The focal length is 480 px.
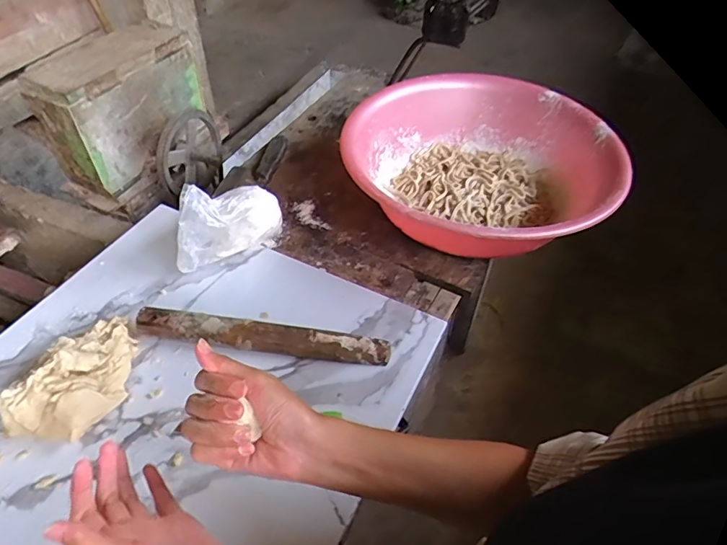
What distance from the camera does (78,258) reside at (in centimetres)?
112.8

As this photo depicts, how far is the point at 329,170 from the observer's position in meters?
0.885

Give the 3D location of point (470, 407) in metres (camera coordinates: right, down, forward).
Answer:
(0.344, 0.434, 1.537)

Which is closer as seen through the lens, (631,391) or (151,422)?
(151,422)

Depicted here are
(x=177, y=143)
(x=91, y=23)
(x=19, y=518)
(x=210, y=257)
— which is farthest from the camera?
(x=91, y=23)

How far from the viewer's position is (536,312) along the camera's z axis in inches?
72.18

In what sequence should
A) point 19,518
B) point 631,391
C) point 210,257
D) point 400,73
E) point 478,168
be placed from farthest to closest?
point 631,391 > point 400,73 > point 478,168 > point 210,257 > point 19,518

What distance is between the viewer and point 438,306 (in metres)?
1.083

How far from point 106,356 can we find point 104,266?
0.201 metres

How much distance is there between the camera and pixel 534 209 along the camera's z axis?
2.507ft

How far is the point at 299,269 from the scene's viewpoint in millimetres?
694

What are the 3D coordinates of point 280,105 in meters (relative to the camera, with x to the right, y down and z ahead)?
(-0.385, -0.779, 2.234)

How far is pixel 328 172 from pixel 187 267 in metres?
0.336

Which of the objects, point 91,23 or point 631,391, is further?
point 91,23

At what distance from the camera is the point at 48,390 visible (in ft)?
1.646

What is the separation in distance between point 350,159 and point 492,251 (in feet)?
0.780

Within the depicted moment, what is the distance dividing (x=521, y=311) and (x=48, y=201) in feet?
5.051

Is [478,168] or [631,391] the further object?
[631,391]

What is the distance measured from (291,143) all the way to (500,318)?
1.192 metres

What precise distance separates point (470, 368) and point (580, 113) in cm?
98.6

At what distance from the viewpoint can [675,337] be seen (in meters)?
1.596

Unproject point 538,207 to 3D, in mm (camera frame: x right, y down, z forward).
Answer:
(281, -105, 769)

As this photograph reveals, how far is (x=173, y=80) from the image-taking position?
1.096m
